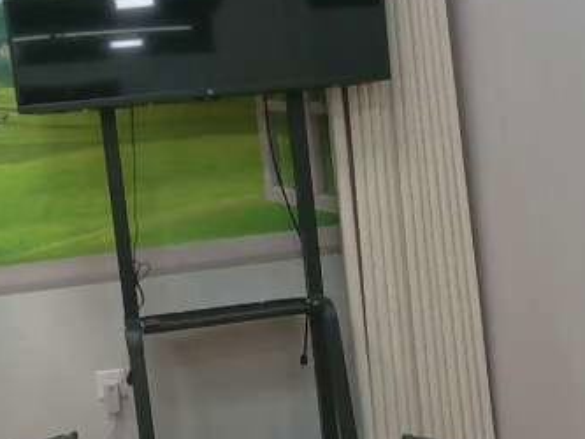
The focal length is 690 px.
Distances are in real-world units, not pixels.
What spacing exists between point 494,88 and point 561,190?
1.194 feet

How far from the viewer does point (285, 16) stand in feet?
5.970

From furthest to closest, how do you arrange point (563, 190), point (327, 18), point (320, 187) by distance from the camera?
point (320, 187) > point (327, 18) > point (563, 190)

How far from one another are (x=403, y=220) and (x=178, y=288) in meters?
0.667

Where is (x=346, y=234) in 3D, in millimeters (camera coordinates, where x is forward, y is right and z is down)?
(1952, 148, 45)

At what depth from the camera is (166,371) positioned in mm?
1971

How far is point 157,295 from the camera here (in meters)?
1.973

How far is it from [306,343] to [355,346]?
0.174 m

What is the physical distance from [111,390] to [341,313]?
70.9 centimetres

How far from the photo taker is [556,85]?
5.473ft

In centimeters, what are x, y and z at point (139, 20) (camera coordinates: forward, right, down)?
(172.6, -38.1, -49.4)

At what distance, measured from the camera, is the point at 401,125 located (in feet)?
6.476

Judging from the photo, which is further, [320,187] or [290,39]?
[320,187]

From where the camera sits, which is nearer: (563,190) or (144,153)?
(563,190)

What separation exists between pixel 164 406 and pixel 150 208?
1.927 ft

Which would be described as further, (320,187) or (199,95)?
(320,187)

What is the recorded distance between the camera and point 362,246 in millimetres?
1944

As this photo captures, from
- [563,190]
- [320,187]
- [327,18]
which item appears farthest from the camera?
[320,187]

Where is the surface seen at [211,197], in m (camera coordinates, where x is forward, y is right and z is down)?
(2.007, -0.237, -0.063)

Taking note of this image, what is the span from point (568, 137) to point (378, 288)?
0.612 meters

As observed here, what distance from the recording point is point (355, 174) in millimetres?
1947

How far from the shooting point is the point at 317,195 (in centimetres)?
205.4

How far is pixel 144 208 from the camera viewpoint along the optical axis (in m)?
1.966
